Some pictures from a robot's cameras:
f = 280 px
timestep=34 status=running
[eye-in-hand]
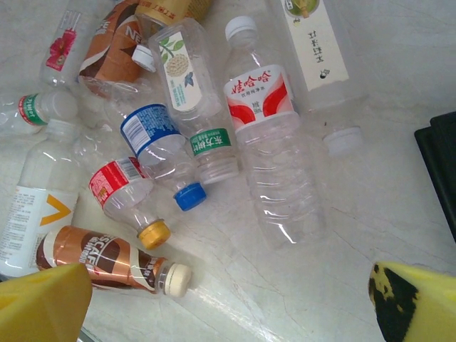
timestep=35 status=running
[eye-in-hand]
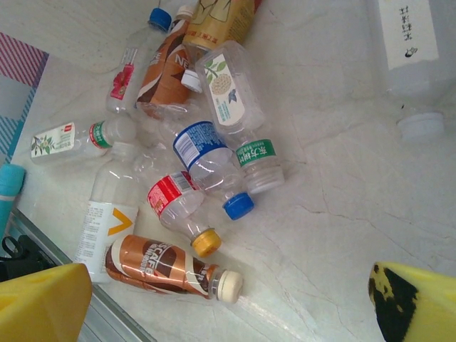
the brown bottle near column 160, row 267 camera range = 308 millimetres
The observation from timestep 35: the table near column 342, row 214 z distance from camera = 276 millimetres
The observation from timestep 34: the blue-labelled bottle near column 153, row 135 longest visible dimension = 153 millimetres
